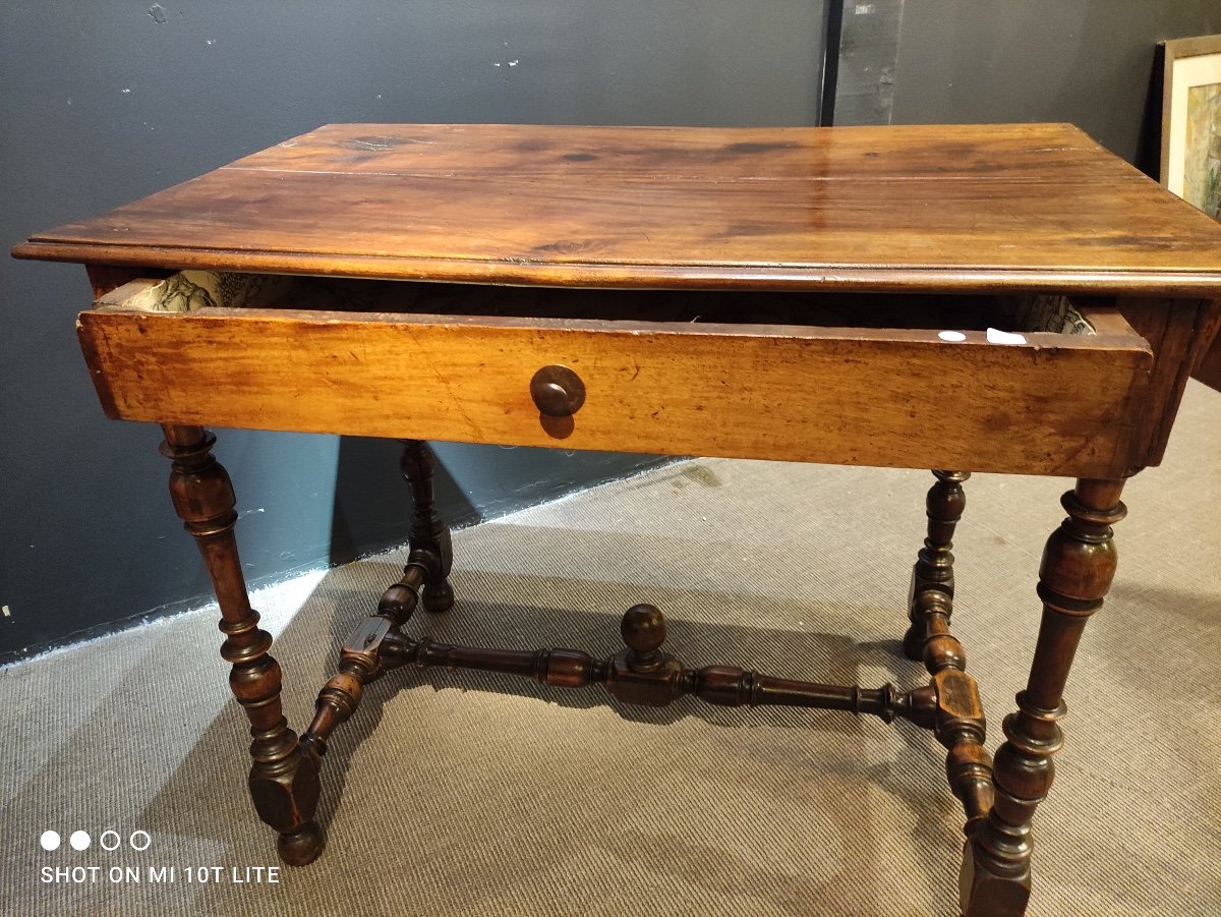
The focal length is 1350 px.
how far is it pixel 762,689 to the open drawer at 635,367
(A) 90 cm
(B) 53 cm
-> (B) 53 cm
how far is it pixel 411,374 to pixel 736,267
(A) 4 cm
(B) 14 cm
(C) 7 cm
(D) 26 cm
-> (D) 26 cm
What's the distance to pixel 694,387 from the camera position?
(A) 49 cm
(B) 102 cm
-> (B) 102 cm
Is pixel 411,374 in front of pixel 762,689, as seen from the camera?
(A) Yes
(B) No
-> (A) Yes
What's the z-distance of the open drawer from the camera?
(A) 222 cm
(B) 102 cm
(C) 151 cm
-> (B) 102 cm
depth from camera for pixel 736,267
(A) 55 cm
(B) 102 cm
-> (B) 102 cm
